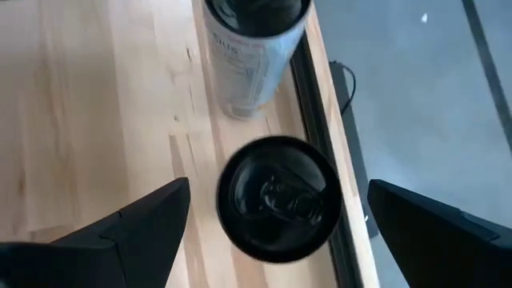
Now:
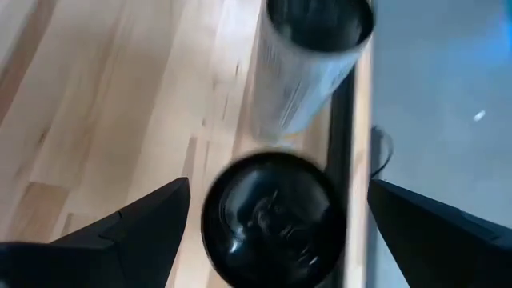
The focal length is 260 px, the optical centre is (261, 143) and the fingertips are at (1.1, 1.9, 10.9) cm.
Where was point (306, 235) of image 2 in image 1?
[309, 203]
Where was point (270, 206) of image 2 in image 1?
[272, 187]
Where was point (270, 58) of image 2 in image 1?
[223, 47]
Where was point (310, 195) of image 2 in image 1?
[303, 167]
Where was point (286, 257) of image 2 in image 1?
[296, 223]
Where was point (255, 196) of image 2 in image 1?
[258, 182]
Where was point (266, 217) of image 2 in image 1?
[272, 197]
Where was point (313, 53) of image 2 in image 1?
[264, 37]
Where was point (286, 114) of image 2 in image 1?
[254, 90]
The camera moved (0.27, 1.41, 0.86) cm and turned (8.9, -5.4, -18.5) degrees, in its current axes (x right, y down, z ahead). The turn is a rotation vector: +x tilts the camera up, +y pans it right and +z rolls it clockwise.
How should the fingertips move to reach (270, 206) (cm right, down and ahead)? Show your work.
Match in image 1: (272, 187)
Lens distortion: small
Without the rotation = (272, 187) rotated by (-8.9, 5.4, 18.5) degrees = (275, 235)
Shift in y = 235 - 206 = 29 px
Pixels from centre = 235 - 143 = 92 px
Depth = (focal length × move down - pixels from centre × move ahead) / shift = (260 × 1.41 - 92 × 0.86) / 29 = (366.6 - 79.12) / 29 = 287.48 / 29 = 9.9 cm
Right of the camera = (x - centre x) × depth / focal length = (270 - 261) × 9.9 / 260 = 0.3 cm
Down from the camera = (y - centre y) × depth / focal length = (206 - 143) × 9.9 / 260 = 2.4 cm
From the fingertips = (right, down, depth) - fingertips = (0.3, 2.4, 9.9) - (1.1, 1.9, 10.9) = (-0.8, 0.5, -1.0) cm
Would closing now pinch that exact spot? yes
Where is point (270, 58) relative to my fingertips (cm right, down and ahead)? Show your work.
Match in image 1: (223, 47)
Lens distortion: small
Without the rotation = (223, 47) rotated by (-8.9, 5.4, 18.5) degrees = (273, 88)
Shift in y = 88 - 58 = 30 px
Pixels from centre = 88 - 143 = -55 px
Depth = (focal length × move down - pixels from centre × move ahead) / shift = (260 × 1.41 - (-55) × 0.86) / 30 = (366.6 - (-47.3)) / 30 = 413.9 / 30 = 13.8 cm
Right of the camera = (x - centre x) × depth / focal length = (270 - 261) × 13.8 / 260 = 0.5 cm
Down from the camera = (y - centre y) × depth / focal length = (58 - 143) × 13.8 / 260 = -4.5 cm
From the fingertips = (right, down, depth) - fingertips = (0.5, -4.5, 13.8) - (1.1, 1.9, 10.9) = (-0.6, -6.4, 2.9) cm
Would closing now pinch that exact spot? no
